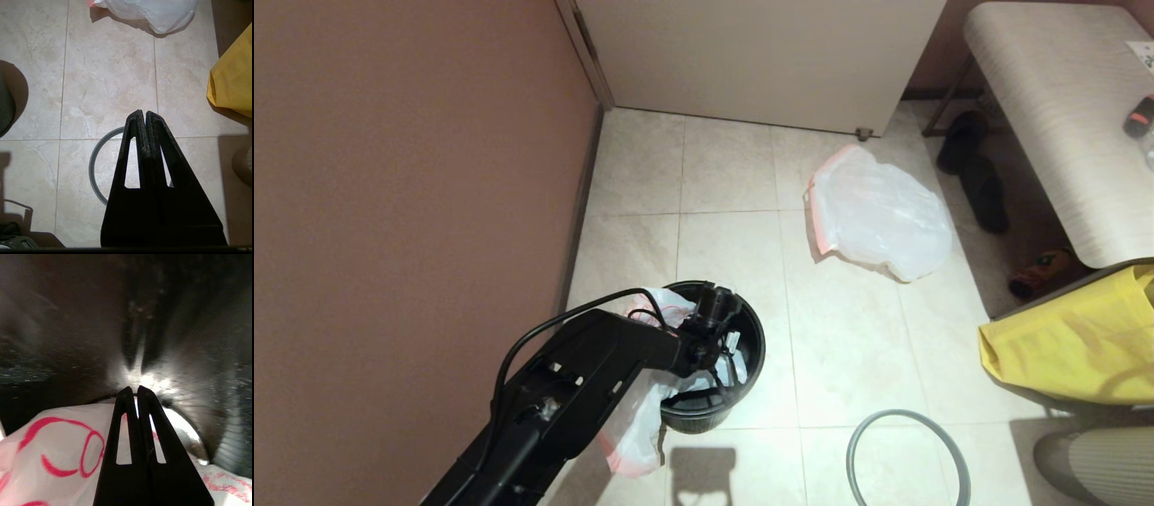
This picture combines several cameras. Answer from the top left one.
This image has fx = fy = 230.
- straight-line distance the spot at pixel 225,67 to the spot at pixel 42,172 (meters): 0.606
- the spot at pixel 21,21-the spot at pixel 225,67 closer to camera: spot at pixel 225,67
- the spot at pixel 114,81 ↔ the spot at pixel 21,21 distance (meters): 0.401
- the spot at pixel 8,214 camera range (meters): 0.640
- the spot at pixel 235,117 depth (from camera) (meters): 0.695
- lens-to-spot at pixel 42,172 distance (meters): 0.668
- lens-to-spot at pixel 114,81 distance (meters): 0.734
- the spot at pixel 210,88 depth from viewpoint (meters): 0.704
